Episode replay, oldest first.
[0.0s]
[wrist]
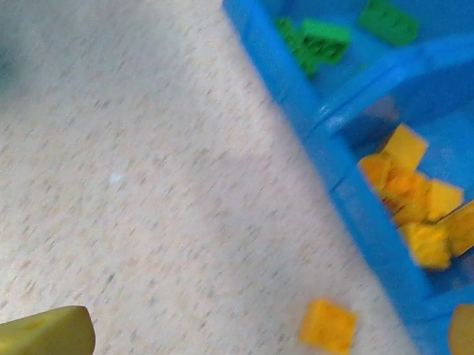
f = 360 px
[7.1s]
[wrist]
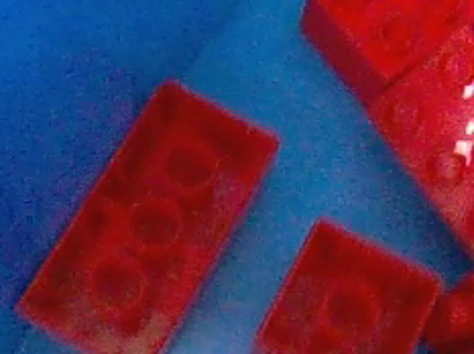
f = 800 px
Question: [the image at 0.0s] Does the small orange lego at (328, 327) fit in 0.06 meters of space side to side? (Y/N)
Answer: Y

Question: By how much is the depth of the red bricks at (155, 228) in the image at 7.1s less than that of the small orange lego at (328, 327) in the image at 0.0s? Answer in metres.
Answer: 0.068 meters

